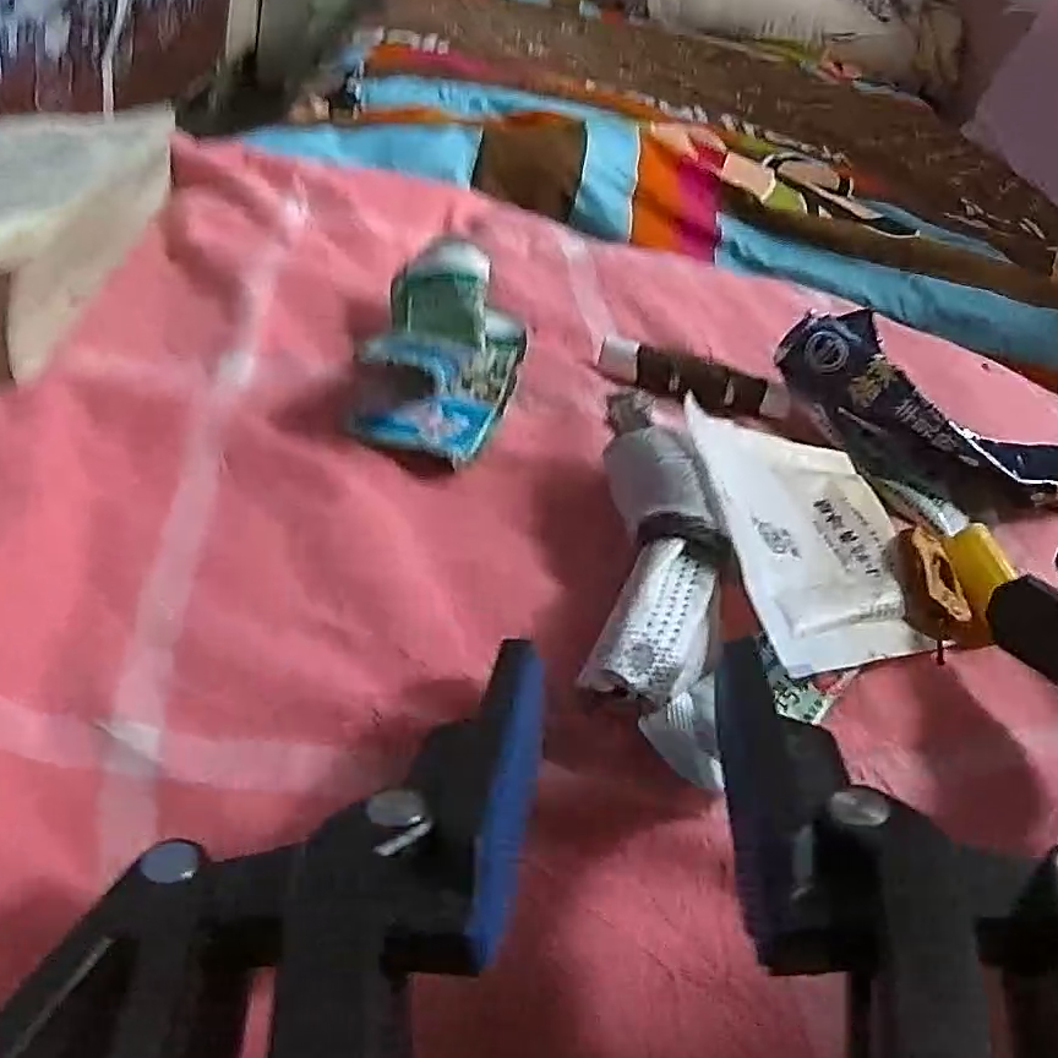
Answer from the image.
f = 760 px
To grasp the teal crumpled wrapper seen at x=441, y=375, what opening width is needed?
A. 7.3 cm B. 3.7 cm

B.

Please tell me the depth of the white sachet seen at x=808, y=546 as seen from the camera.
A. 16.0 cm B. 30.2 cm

A.

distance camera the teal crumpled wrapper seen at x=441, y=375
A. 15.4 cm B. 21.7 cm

A.

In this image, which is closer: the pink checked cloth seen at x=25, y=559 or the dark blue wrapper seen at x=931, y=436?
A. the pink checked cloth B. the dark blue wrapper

A.

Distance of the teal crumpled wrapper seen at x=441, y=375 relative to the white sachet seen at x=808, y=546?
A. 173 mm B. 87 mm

B.

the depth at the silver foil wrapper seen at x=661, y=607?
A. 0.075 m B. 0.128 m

B.

